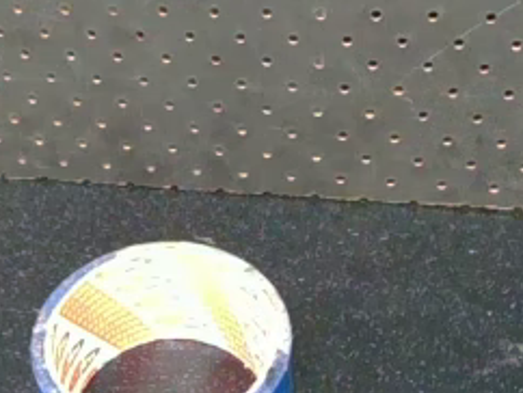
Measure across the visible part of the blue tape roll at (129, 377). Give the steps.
True size ≈ 8.4 cm
Endpoints: (35, 377), (290, 377)
Size in pixels = 290 − 35 = 255 px
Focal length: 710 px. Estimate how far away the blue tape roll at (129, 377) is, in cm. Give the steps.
Distance = focal length × true size ÷ size in pixels = 710 × 8.4 ÷ 255 = 23.4 cm
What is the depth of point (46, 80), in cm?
38.4
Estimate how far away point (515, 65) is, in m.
0.33
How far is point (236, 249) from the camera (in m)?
0.35
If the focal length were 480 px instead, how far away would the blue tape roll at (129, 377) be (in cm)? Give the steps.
Distance = focal length × true size ÷ size in pixels = 480 × 8.4 ÷ 255 = 15.8 cm
